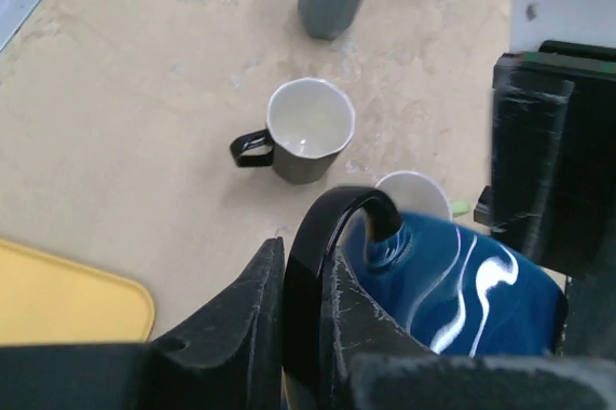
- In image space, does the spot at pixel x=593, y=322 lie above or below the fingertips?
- Below.
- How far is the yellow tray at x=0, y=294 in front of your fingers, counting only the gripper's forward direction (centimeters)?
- 12.5 cm.
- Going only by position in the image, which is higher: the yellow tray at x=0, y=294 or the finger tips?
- The finger tips.
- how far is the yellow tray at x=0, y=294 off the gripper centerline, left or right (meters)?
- Left 0.301 m.
